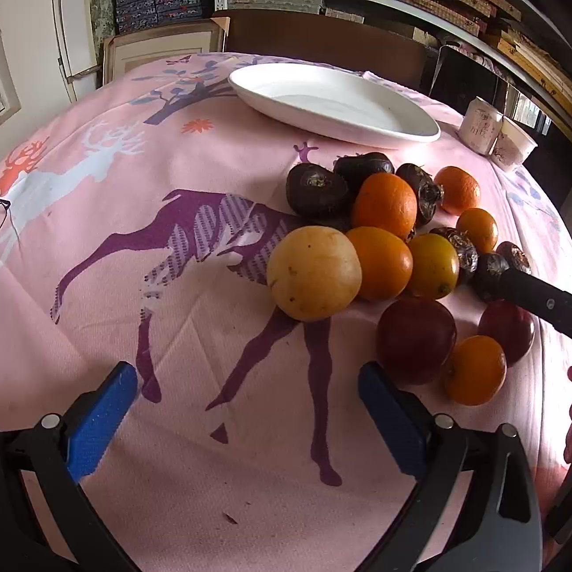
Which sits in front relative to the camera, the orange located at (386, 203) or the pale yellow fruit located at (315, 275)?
The pale yellow fruit is closest.
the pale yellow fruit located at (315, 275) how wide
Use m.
0.040 m wide.
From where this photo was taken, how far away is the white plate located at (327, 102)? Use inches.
It's 11.2 in away.
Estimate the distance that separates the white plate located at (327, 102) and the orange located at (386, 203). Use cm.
~25.8 cm
